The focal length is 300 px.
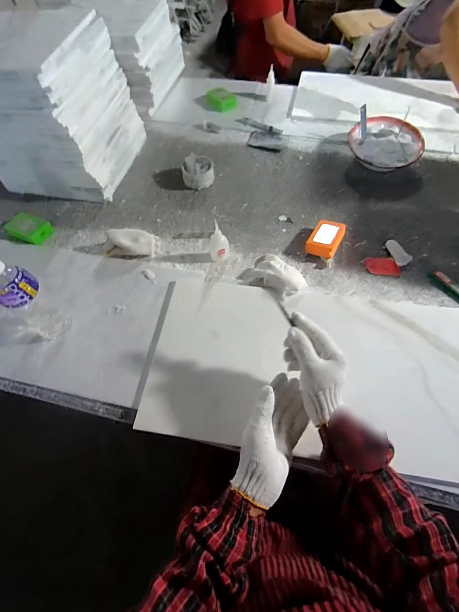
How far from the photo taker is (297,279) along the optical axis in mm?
617

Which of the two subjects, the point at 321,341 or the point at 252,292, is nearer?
the point at 321,341

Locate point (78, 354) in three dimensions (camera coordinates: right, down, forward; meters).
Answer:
(-0.285, 0.091, 0.577)

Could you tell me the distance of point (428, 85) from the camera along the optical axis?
1082 millimetres

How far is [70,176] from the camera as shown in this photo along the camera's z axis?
76.1 centimetres

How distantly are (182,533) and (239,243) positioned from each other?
0.556m

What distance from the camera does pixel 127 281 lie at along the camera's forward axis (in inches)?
26.00

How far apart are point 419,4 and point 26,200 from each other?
144.1 centimetres

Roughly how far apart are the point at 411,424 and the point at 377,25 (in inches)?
86.74

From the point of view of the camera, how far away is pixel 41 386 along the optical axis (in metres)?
0.565

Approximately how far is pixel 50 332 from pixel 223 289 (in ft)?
1.143

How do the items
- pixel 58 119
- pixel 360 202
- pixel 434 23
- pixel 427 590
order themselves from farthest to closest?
pixel 434 23, pixel 360 202, pixel 58 119, pixel 427 590

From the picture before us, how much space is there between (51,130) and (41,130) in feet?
0.075

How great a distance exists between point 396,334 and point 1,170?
1000 millimetres

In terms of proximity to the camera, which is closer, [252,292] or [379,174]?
[252,292]

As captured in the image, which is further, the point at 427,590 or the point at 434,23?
the point at 434,23

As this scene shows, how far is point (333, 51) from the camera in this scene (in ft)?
3.862

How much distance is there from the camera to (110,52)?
771 millimetres

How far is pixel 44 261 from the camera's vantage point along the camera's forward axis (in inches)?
27.27

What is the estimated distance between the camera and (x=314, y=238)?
2.244 ft

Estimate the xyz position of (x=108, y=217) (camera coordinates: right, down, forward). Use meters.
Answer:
(-0.308, -0.225, 0.779)

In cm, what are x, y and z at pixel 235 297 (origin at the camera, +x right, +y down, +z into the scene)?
(1.2, -1.7, 61.8)

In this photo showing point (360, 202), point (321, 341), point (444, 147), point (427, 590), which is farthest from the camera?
point (444, 147)
